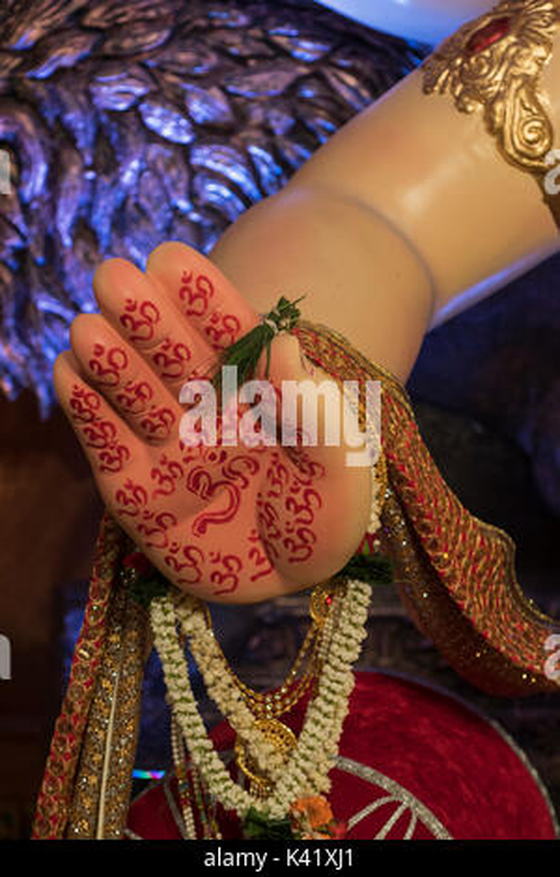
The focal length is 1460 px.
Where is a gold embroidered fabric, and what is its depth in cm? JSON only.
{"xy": [112, 728], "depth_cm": 127.4}
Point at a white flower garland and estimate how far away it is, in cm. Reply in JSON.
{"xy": [241, 717], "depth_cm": 125.1}
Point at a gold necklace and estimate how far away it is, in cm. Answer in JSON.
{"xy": [286, 691], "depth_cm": 128.3}
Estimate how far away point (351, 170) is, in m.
1.433
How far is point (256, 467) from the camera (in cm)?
116.8
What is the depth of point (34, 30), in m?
1.611
